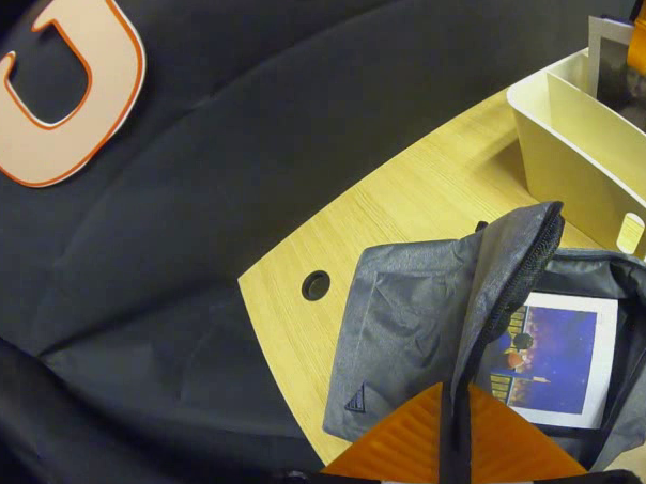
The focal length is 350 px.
Is the camera closer to the surface at column 500, row 119 than to the surface at column 508, row 383?
Nope
Is the camera closer to the surface at column 597, row 196 than to the surface at column 342, row 372?
Yep
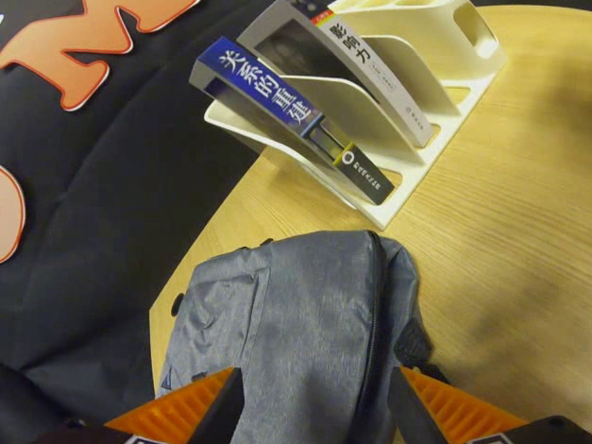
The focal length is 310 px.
Is the camera closer to the blue book at column 262, row 89 than to the surface at column 133, row 223?
Yep
Is the camera closer to the surface at column 396, row 273 than to the surface at column 564, row 307?
Nope
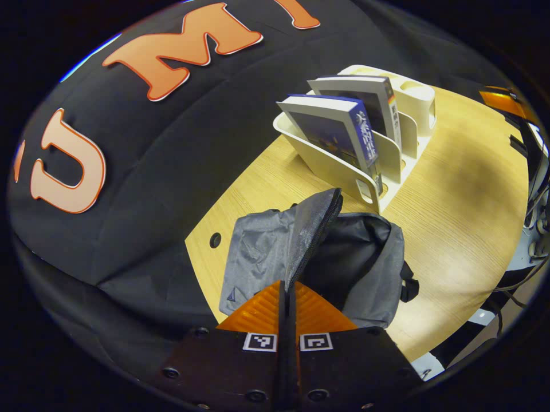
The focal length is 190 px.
Is the camera closer to the white bookshelf at column 329, row 160 than to the blue book at column 334, row 129?
Nope
Is the camera closer to the surface at column 189, row 230 than to the surface at column 231, row 131?
Nope
